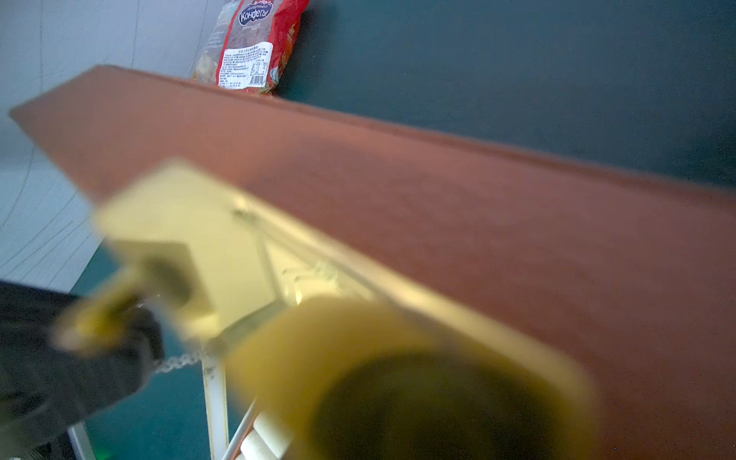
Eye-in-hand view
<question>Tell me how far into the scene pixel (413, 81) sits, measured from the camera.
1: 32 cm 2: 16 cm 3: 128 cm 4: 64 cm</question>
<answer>1</answer>
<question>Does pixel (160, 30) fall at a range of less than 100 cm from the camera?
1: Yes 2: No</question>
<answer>1</answer>
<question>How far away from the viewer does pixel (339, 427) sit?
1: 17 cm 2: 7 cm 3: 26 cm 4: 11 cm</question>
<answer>2</answer>
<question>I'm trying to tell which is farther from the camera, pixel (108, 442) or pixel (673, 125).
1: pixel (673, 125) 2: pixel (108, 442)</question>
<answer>2</answer>
